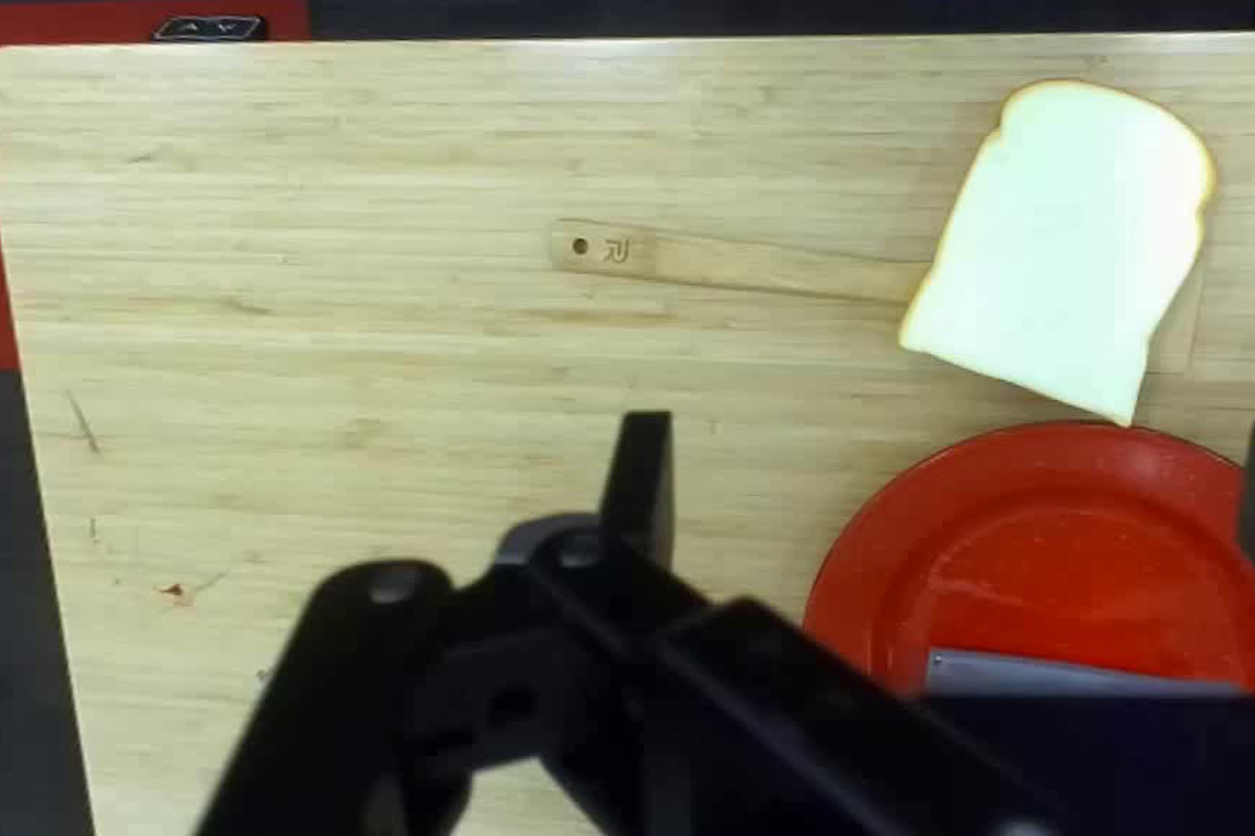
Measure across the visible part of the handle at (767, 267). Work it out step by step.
Physical size ~ 18.1 cm
Edges: (550, 242), (919, 285)
Apparent size = sqrt((919 - 550)**2 + (285 - 242)**2) = 371 px
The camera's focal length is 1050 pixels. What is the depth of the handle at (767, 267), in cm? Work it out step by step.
Depth = focal length * physical size / apparent size = 1050 * 18.1 / 371 = 51.2 cm
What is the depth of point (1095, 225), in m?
0.461
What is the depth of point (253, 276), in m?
0.549
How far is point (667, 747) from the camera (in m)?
0.096
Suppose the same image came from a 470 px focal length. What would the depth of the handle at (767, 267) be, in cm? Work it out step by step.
Depth = focal length * physical size / apparent size = 470 * 18.1 / 371 = 22.9 cm
